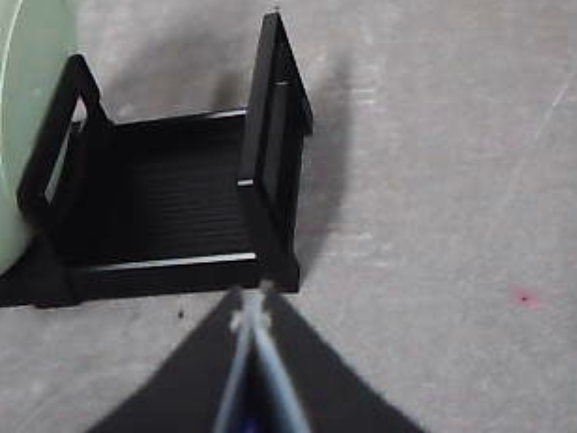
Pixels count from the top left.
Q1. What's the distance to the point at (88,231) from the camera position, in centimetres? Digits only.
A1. 45.2

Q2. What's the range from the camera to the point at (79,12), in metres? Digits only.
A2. 0.612

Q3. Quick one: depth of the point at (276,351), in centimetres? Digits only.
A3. 10.7

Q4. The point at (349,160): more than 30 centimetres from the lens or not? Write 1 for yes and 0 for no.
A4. 1

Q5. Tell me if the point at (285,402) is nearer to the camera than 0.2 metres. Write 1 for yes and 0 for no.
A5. 1

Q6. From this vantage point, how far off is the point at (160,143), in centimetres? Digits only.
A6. 48.2

